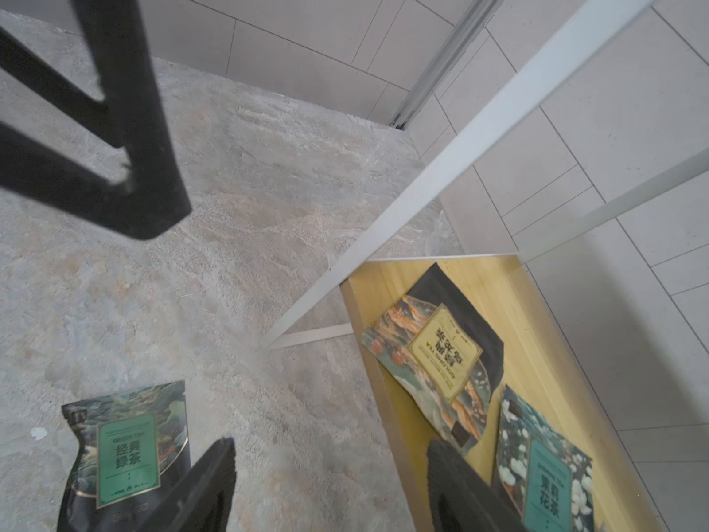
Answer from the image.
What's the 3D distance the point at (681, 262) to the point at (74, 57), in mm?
Approximately 753 mm.
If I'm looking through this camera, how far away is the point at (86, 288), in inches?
Approximately 9.3 in.
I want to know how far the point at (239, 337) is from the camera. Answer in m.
Approximately 0.285 m.
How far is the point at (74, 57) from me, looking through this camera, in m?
Approximately 0.337 m.
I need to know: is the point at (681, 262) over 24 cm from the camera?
Yes.
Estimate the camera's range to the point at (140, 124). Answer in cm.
Approximately 6.2 cm.
